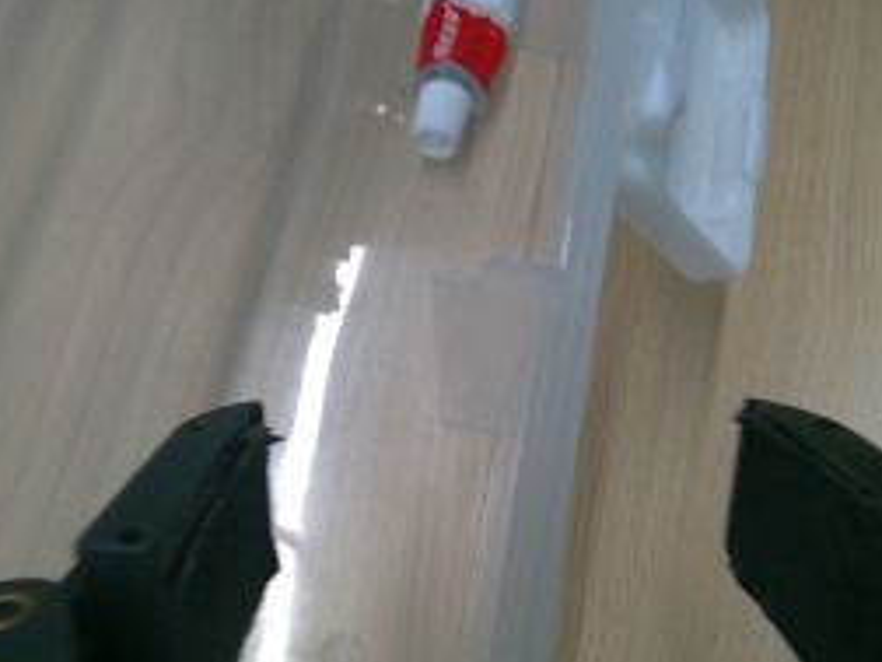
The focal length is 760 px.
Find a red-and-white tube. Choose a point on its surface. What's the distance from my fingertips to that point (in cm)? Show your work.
Where the fingertips would meet: at (485, 460), depth ≈ 11.4 cm
Red-and-white tube: at (453, 75), depth ≈ 21.3 cm
Forward = object depth - fingertip depth = 21.3 - 11.4 = 9.9 cm
Right of the fingertips ≈ -0.1 cm
Down from the fingertips ≈ -10.1 cm
Straight-line distance = sqrt(forward^2 + right^2 + down^2) = sqrt(9.9^2 + (-0.1)^2 + (-10.1)^2) = 14.1 cm
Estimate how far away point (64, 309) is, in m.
0.217
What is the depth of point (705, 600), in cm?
19.5
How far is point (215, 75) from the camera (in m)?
0.237
